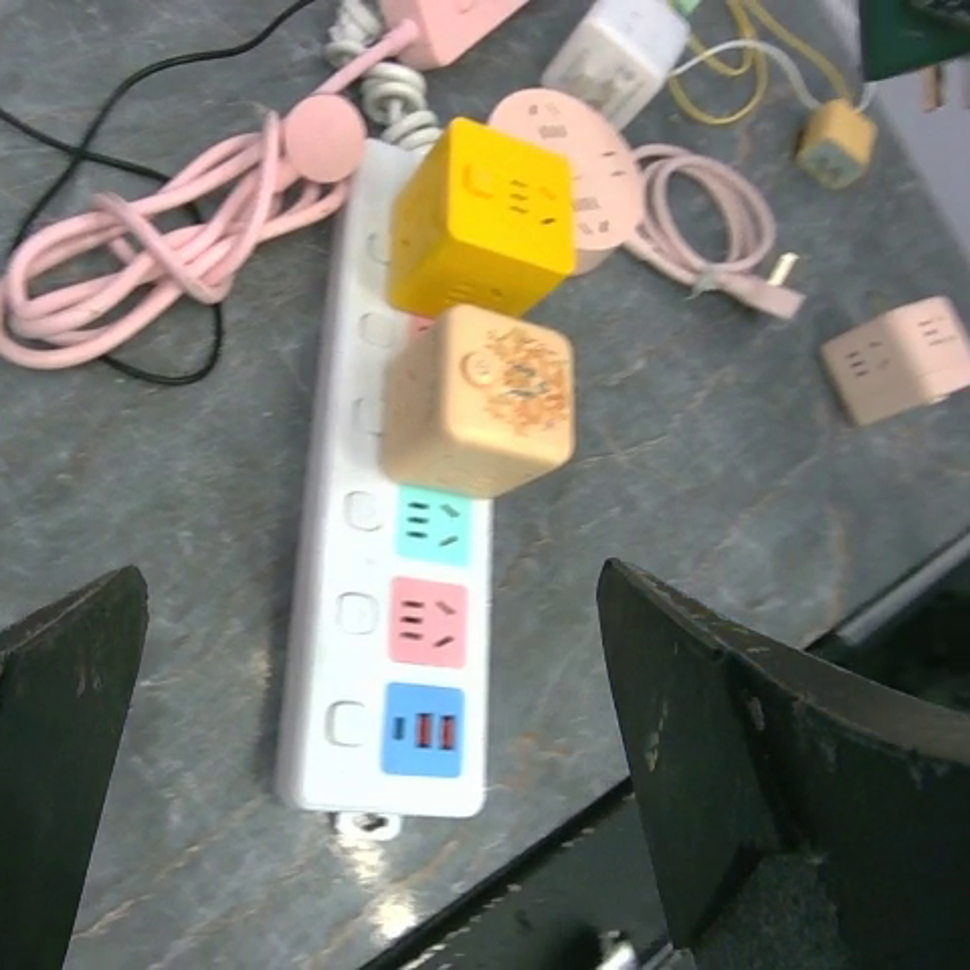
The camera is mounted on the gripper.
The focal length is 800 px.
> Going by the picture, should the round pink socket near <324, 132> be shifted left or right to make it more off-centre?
left
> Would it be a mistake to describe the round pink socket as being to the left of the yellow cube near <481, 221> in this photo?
no
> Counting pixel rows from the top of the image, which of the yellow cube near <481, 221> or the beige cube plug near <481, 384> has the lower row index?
the yellow cube
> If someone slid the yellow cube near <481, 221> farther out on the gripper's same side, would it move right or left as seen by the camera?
right
